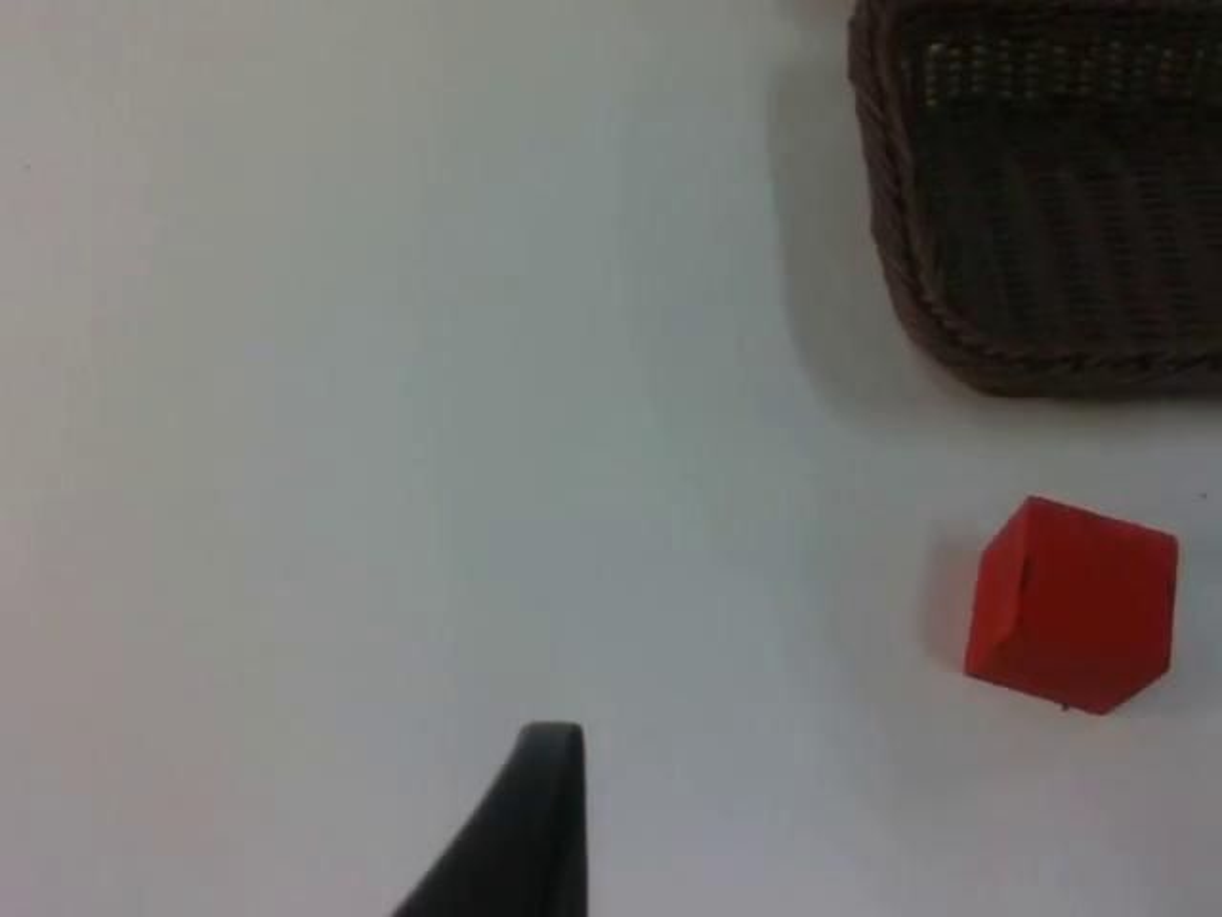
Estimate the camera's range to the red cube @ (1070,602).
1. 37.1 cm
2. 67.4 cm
1.
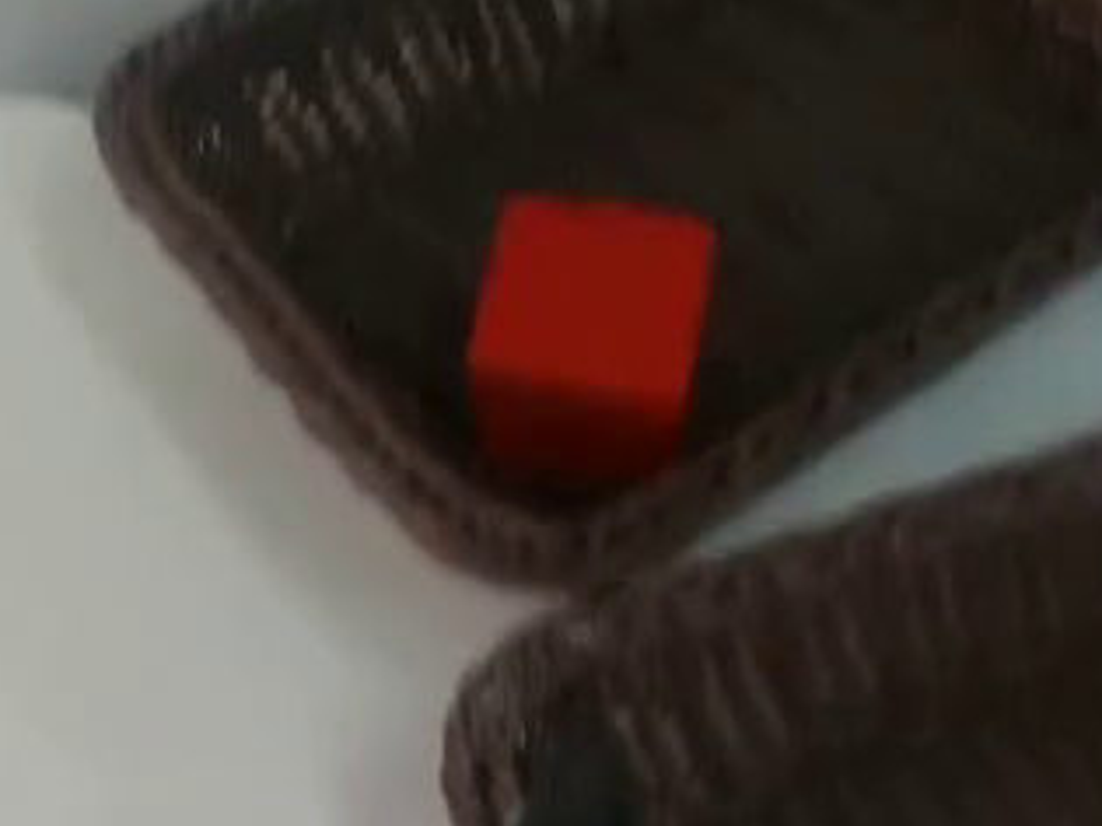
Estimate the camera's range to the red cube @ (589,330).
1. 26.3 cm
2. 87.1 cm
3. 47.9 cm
3.
